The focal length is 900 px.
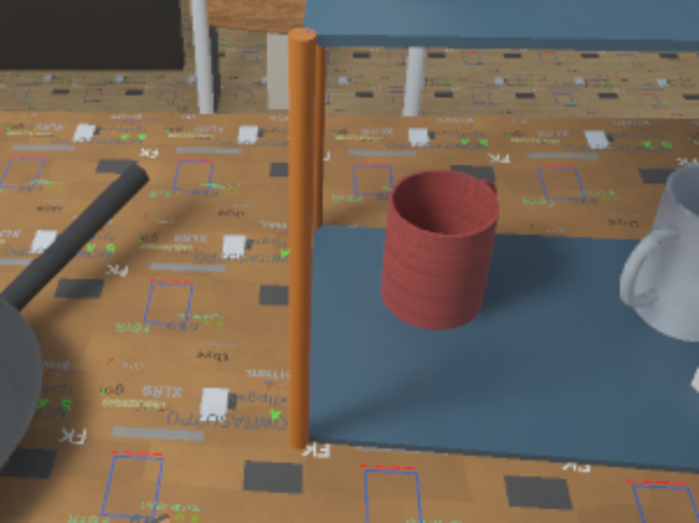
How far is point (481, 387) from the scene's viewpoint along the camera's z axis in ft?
2.282

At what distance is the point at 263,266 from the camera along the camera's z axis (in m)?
0.788

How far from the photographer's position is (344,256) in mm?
792

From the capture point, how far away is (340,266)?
2.570 ft

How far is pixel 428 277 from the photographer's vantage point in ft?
2.292

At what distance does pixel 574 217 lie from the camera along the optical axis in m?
0.855

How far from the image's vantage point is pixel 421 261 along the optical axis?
690 mm
